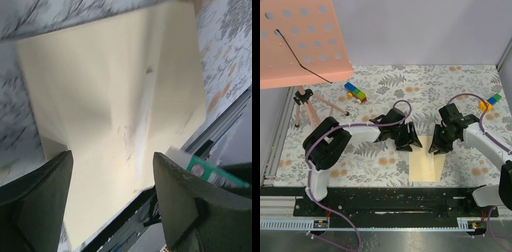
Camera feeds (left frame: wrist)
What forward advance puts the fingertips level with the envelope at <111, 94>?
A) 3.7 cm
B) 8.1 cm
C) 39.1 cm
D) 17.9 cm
A
